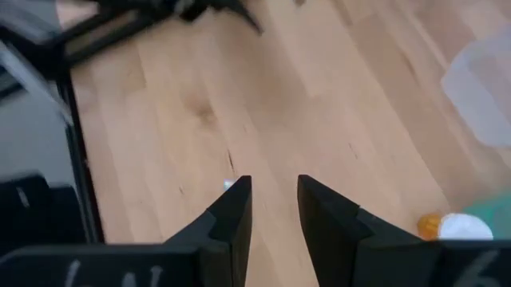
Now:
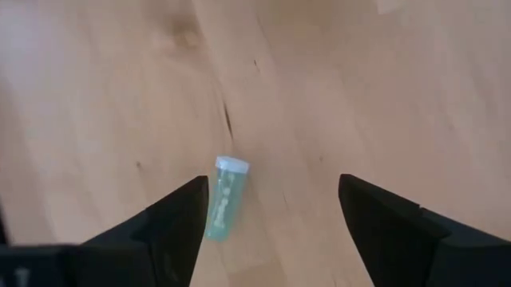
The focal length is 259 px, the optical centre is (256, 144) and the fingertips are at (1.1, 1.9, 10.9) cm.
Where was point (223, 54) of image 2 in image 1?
[227, 125]
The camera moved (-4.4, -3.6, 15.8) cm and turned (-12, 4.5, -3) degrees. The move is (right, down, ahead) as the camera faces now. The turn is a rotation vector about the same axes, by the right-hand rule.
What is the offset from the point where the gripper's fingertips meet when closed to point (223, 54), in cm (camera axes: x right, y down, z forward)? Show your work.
Same point in image 1: (227, 125)
Lens distortion: small
Without the rotation = (227, 125) rotated by (12, -4.5, 3) degrees = (207, 66)
Disparity in x = 207 - 223 = -16 px
Pixels from centre = 207 - 256 = -49 px
Depth = (focal length * move right - pixels from centre * move ahead) / disparity = (259 * (-4.4) - (-49) * 15.8) / (-16) = (-1139.6 - (-774.2)) / (-16) = -365.4 / (-16) = 22.8 cm
Right of the camera = (x - centre x) * depth / focal length = (223 - 256) * 22.8 / 259 = -2.9 cm
Down from the camera = (y - centre y) * depth / focal length = (54 - 144) * 22.8 / 259 = -7.9 cm
From the fingertips = (right, down, depth) - fingertips = (-2.9, -7.9, 22.8) - (1.1, 1.9, 10.9) = (-4.0, -9.8, 11.9) cm
Between the fingers? no
